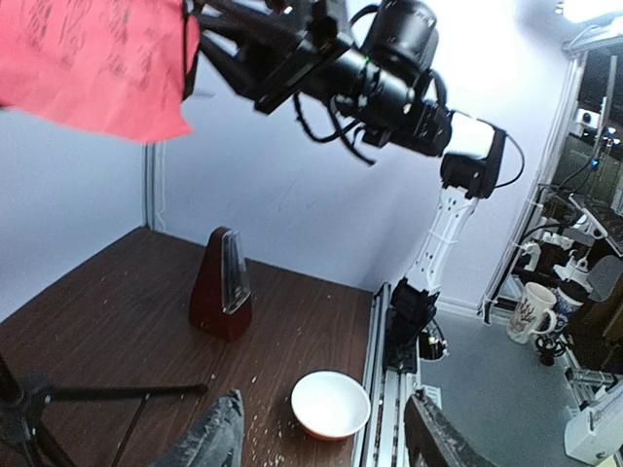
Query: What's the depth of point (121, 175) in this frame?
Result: It's 74.7 centimeters away.
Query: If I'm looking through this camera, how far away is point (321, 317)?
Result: Approximately 69.2 centimeters.
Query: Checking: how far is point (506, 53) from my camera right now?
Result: Maybe 56.0 centimeters.
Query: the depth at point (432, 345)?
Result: The camera is 65.7 centimeters from point (432, 345).
